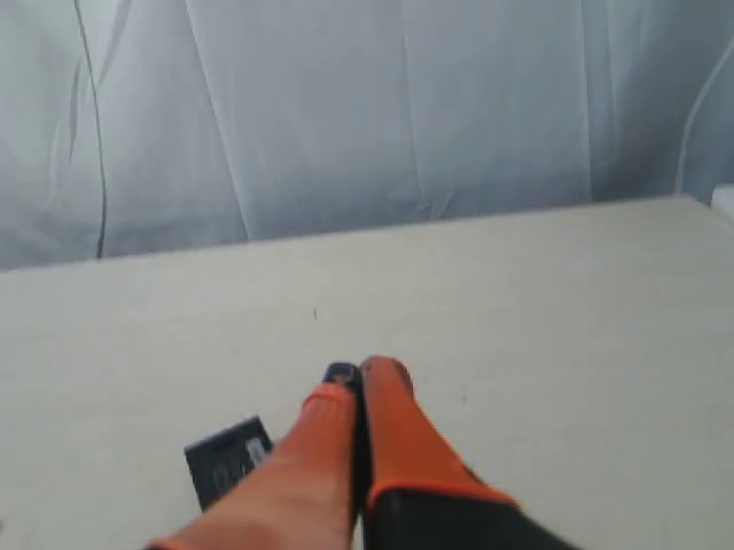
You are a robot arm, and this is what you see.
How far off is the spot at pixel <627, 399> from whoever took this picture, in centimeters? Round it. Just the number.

40

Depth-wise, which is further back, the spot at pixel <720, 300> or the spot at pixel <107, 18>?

spot at pixel <107, 18>

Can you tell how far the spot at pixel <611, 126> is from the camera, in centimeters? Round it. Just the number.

69

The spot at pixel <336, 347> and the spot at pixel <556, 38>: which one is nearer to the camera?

spot at pixel <336, 347>

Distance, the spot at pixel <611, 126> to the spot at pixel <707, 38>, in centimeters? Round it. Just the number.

13

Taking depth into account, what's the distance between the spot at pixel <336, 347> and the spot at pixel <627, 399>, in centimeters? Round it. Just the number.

23

